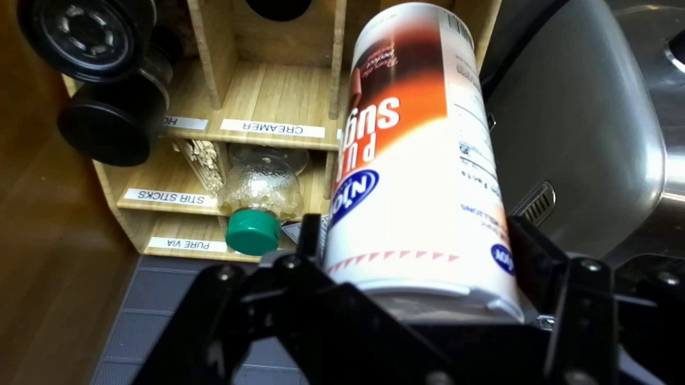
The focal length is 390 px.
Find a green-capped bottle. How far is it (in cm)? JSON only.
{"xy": [253, 231], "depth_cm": 28.6}
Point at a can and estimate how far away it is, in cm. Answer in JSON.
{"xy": [412, 145], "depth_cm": 16.1}
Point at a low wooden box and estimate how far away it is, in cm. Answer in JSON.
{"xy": [214, 131], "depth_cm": 31.4}
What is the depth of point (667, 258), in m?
0.25
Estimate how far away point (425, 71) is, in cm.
19.1
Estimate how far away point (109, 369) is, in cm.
37.5
